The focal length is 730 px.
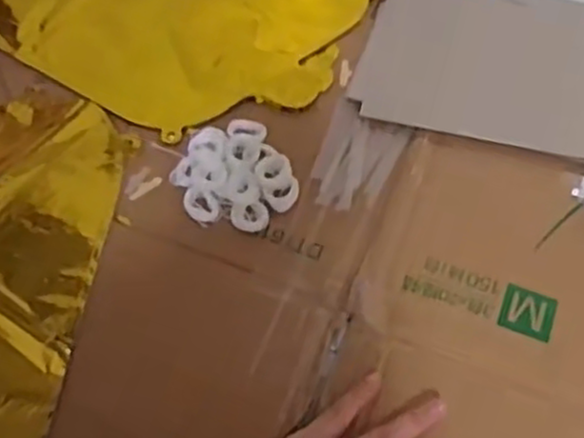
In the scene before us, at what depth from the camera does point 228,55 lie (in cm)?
61.8

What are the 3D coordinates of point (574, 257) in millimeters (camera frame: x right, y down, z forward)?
(191, 26, 511)

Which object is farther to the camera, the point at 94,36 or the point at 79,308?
the point at 94,36

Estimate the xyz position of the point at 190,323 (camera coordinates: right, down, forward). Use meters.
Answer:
(-0.068, 0.069, 0.483)

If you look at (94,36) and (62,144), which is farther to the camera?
(94,36)

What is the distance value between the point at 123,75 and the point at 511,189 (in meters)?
0.317

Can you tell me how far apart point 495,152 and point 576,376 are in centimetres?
17.5

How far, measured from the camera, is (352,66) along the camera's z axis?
0.604 meters

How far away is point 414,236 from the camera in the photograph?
1.707 ft

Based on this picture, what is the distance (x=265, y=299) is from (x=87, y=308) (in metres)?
0.120

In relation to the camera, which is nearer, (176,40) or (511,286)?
(511,286)

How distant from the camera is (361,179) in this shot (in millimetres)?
540

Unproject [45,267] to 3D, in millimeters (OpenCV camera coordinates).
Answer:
(-170, 33, 495)

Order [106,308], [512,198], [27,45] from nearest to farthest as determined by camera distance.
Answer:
[106,308] → [512,198] → [27,45]

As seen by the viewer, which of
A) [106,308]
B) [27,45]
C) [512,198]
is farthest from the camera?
[27,45]

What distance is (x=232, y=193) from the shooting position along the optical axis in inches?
20.77

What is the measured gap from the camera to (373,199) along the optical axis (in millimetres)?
533

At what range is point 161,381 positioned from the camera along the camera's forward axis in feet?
1.528

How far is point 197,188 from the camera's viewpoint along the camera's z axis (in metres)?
0.530

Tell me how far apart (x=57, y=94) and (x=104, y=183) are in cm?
10.0

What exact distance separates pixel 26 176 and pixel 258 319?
0.212m

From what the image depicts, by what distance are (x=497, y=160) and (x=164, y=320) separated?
0.271 m

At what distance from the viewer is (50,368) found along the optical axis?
0.464m
